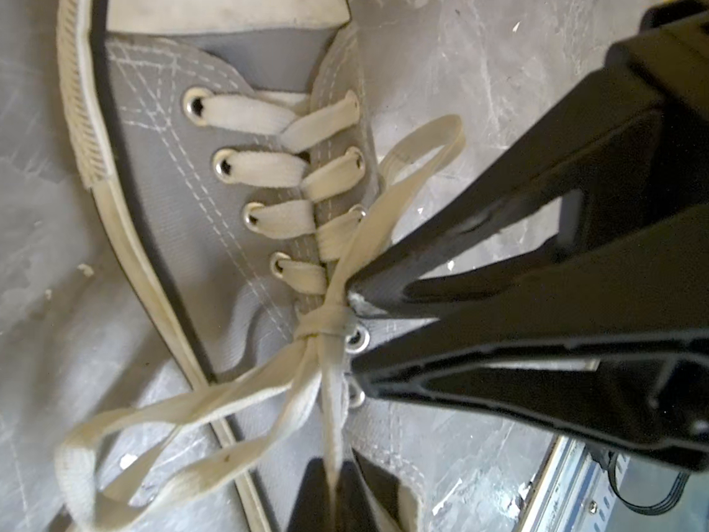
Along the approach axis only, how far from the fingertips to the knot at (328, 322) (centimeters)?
3.2 centimeters
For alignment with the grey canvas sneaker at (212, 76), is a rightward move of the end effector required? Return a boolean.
False
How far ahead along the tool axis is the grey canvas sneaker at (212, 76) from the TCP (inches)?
2.0 inches
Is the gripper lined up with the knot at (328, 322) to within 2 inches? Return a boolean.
True
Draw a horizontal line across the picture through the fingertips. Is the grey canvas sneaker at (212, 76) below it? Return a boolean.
False
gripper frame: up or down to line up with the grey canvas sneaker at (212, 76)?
Up
